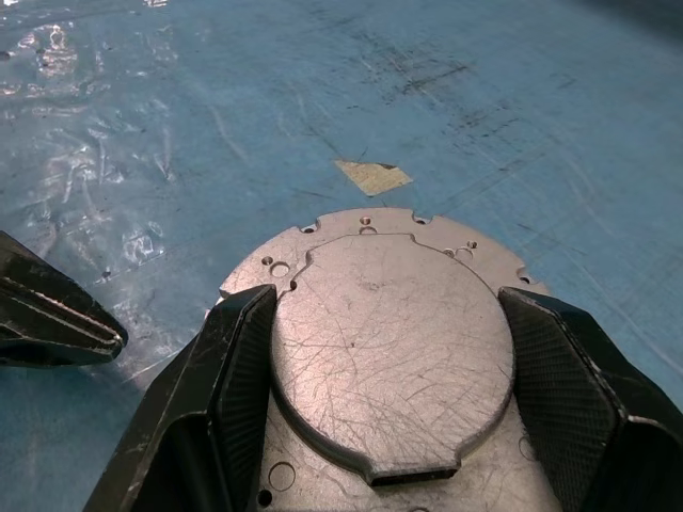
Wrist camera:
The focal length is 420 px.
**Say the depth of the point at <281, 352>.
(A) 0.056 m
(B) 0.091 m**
(B)

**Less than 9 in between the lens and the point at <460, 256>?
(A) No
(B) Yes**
(B)

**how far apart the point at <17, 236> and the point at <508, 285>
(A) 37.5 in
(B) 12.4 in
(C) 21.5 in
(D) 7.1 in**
(D)

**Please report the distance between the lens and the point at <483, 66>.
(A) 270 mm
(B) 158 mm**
(A)

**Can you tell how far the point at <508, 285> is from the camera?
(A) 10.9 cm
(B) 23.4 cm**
(A)

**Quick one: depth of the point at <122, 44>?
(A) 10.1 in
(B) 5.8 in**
(A)

